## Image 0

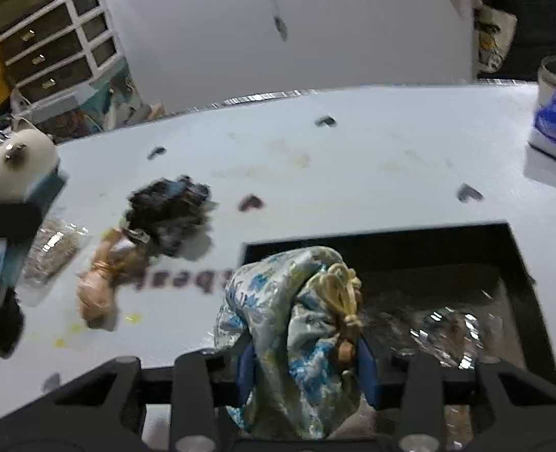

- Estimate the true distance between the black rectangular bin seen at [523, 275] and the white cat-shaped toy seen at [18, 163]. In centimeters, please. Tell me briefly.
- About 73.2cm, straight-line.
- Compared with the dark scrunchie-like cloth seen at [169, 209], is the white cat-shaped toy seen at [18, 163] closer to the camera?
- no
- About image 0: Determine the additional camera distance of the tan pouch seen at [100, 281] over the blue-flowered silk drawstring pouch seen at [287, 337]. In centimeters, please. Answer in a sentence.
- My estimate is 23.1cm.
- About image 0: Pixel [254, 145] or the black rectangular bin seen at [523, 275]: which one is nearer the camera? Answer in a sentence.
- The black rectangular bin seen at [523, 275] is closest.
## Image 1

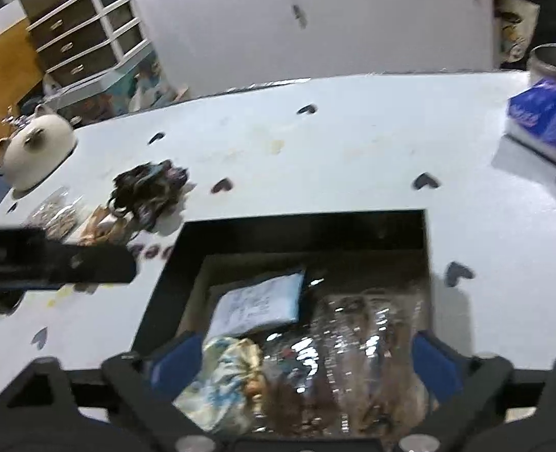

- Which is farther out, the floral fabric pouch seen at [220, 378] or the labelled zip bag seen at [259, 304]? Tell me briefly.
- Farther: the labelled zip bag
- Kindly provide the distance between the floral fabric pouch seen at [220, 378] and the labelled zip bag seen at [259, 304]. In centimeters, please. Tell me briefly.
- Straight line: 7.3cm.
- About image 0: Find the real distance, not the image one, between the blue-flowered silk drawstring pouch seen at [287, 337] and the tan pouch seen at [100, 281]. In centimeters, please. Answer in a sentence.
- I get 29.4cm.
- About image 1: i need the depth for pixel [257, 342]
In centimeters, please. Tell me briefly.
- 27.5cm.
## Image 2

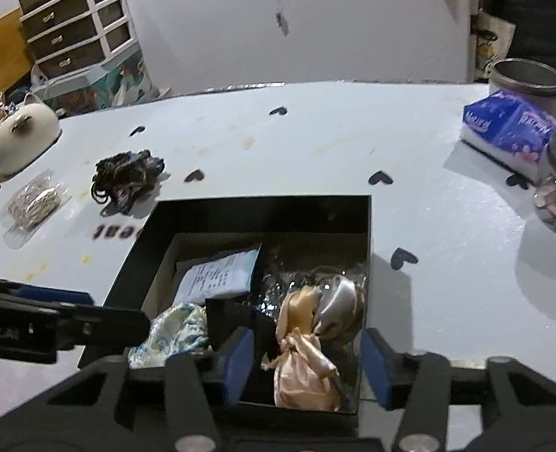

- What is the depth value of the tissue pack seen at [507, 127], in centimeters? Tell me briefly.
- About 36.3cm.
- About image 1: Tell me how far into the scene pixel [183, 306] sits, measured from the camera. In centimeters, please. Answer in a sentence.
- The camera is 30.9cm from pixel [183, 306].
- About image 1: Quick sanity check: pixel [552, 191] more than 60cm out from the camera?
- no
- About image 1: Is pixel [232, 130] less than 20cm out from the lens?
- no
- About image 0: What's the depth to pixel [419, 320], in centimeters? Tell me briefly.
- 26.7cm, roughly.
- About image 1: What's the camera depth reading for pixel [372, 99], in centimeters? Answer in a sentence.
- The depth is 50.3cm.
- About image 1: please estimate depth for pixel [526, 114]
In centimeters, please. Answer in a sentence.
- Its depth is about 33.6cm.
